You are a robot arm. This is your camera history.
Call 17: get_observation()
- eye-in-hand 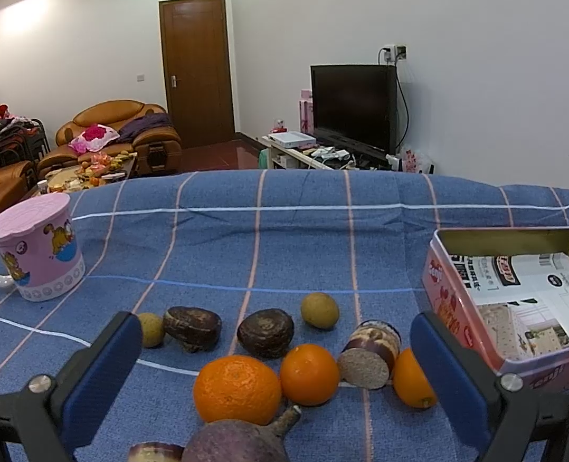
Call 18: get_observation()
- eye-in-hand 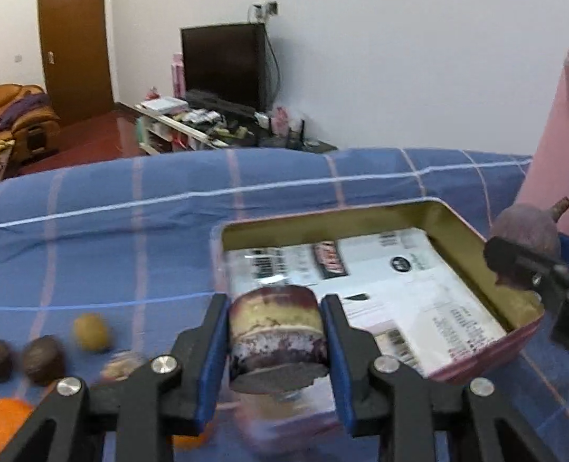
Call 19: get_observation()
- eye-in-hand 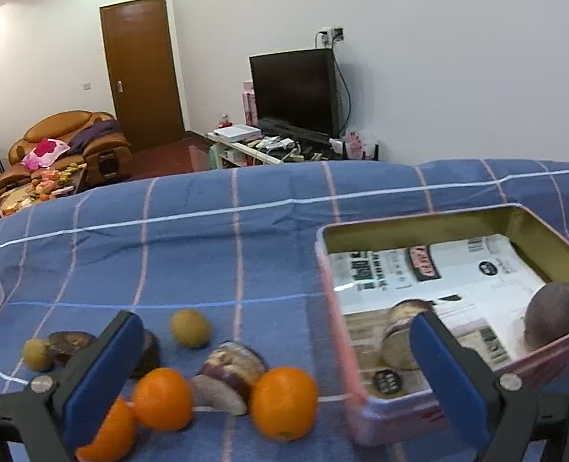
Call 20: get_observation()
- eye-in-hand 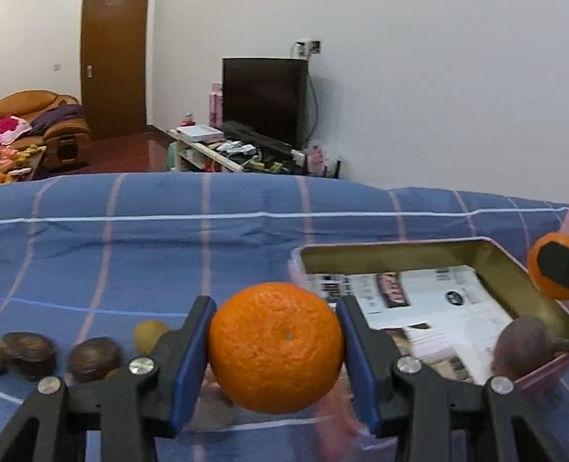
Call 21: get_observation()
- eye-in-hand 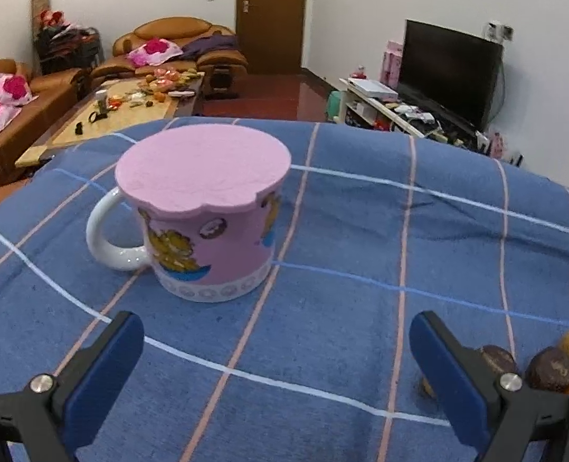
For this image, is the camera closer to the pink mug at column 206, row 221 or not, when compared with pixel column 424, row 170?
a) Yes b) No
a) Yes
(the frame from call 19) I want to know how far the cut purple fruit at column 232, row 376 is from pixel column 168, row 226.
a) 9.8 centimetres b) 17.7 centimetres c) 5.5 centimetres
b) 17.7 centimetres
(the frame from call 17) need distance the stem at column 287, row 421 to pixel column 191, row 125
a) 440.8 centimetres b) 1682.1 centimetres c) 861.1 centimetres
a) 440.8 centimetres
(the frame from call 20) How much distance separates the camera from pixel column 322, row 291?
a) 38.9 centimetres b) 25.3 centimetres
b) 25.3 centimetres
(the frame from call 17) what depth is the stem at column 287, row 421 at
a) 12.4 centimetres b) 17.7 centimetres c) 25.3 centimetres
a) 12.4 centimetres
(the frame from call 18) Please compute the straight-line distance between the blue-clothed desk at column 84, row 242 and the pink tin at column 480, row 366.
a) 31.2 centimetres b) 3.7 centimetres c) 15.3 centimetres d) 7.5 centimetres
a) 31.2 centimetres
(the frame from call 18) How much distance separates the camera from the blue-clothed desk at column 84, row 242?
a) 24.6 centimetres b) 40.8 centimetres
a) 24.6 centimetres
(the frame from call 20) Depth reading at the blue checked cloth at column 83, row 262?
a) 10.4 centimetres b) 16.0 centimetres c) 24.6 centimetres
c) 24.6 centimetres
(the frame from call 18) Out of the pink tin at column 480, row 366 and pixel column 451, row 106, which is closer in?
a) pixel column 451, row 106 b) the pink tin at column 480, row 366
b) the pink tin at column 480, row 366
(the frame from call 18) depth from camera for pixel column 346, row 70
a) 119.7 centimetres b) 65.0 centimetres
a) 119.7 centimetres
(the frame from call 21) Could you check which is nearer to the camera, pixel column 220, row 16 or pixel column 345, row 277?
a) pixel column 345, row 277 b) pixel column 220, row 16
a) pixel column 345, row 277
